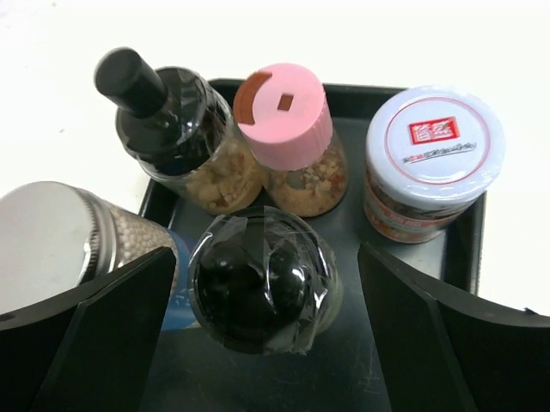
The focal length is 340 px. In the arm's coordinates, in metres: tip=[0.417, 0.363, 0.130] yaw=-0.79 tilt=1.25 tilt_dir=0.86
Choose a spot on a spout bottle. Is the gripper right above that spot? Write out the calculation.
Spout bottle: pixel (172, 129)
Where the gripper would land: (265, 252)
Gap right in the picture ≈ -0.046 m
Gap up in the picture ≈ 0.065 m
Picture right, in the arm's axes = (cos(yaw), sin(yaw)) = (cos(-0.79), sin(-0.79)) = (0.704, -0.710)
Picture up, in the arm's axes = (-sin(yaw), cos(yaw)) = (0.710, 0.704)
Move = gap right · picture right + gap up · picture up = -0.046 · (0.704, -0.710) + 0.065 · (0.710, 0.704) = (0.014, 0.078) m
Target = tip + move = (0.417, 0.363) + (0.014, 0.078) = (0.431, 0.441) m
Length of the move = √(0.014² + 0.078²) = 0.079 m
Lined up (within 0.02 m)? 0.079 ≥ 0.02, so no
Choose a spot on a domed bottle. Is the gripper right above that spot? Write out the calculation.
Domed bottle: pixel (262, 283)
Where the gripper would land: (265, 252)
Gap right in the picture ≈ 0.004 m
Gap up in the picture ≈ -0.016 m
Picture right, in the arm's axes = (cos(yaw), sin(yaw)) = (cos(-0.79), sin(-0.79)) = (0.704, -0.710)
Picture up, in the arm's axes = (-sin(yaw), cos(yaw)) = (0.710, 0.704)
Move = gap right · picture right + gap up · picture up = 0.004 · (0.704, -0.710) + (-0.016) · (0.710, 0.704) = (-0.009, -0.014) m
Target = tip + move = (0.417, 0.363) + (-0.009, -0.014) = (0.408, 0.349) m
Length of the move = √((-0.009)² + (-0.014)²) = 0.017 m
Lined up (within 0.02 m)? 0.017 < 0.02, so yes
